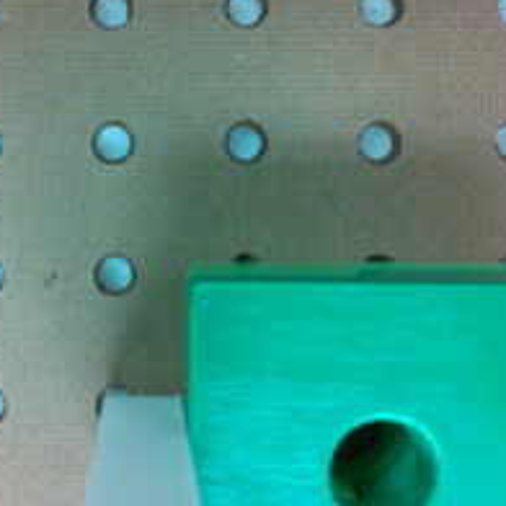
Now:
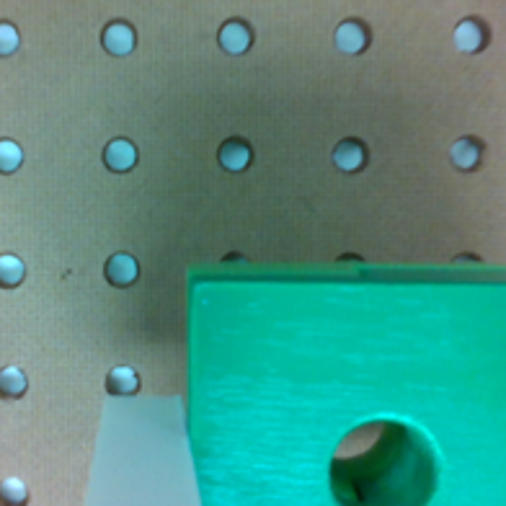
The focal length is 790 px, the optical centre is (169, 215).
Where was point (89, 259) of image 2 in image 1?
[77, 262]
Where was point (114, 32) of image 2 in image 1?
[106, 1]
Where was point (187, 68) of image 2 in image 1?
[190, 42]
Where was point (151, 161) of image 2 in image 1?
[148, 149]
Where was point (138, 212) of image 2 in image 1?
[133, 209]
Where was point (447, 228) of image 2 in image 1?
[491, 227]
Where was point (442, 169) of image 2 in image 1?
[486, 158]
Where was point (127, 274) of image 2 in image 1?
[122, 280]
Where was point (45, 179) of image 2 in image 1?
[26, 170]
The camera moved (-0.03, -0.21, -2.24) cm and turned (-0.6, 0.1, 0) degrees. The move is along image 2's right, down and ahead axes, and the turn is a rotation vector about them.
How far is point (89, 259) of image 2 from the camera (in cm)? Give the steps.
Same point in image 1: (77, 262)
Lens distortion: small
Corrected for the turn = (77, 262) rotated by (0.6, -0.1, 0) degrees = (76, 254)
Parallax in x = 76 - 89 = -13 px
Pixels from centre = 76 - 169 = -93 px
Depth = (focal length * move right - pixels from centre * move ahead) / parallax = (790 * (-0.03) - (-93) * (-2.24)) / (-13) = (-23.7 - 208.32) / (-13) = -232.02 / (-13) = 17.8 cm
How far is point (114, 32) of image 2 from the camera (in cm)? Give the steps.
Same point in image 1: (106, 1)
Lens distortion: small
Corrected for the turn = (106, 1) rotated by (0.6, -0.1, 0) degrees = (104, -8)
Parallax in y = -8 - 32 = -40 px
Pixels from centre = -8 - 215 = -223 px
Depth = (focal length * move down - pixels from centre * move ahead) / parallax = (790 * (-0.21) - (-223) * (-2.24)) / (-40) = (-165.9 - 499.52) / (-40) = -665.42 / (-40) = 16.6 cm
